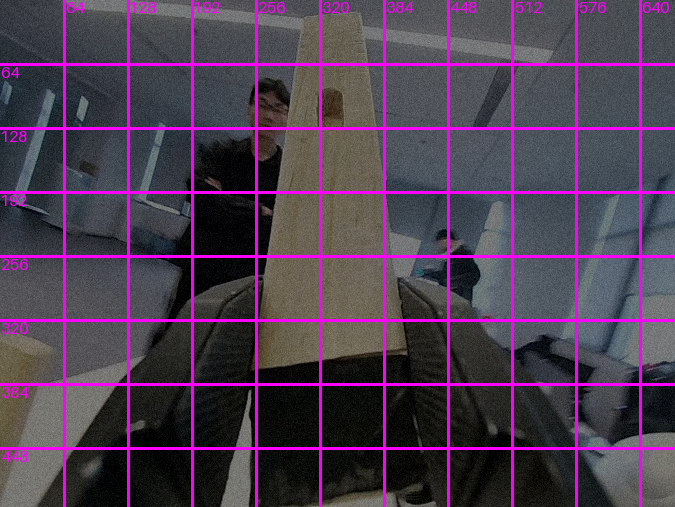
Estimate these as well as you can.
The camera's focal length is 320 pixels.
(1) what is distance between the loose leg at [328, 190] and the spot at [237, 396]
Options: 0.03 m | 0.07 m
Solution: 0.07 m
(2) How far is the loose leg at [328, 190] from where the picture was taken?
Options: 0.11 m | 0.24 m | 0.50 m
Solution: 0.11 m
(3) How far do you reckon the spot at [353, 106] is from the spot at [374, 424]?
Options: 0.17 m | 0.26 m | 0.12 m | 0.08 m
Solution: 0.12 m
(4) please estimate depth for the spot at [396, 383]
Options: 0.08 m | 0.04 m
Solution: 0.08 m
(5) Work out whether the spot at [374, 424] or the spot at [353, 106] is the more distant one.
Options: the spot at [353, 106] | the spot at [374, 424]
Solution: the spot at [353, 106]
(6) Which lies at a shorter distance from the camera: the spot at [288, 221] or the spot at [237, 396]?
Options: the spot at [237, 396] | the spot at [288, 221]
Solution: the spot at [237, 396]
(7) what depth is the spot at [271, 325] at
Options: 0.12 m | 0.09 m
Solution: 0.09 m
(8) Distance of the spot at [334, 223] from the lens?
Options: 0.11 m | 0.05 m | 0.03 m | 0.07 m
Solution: 0.11 m
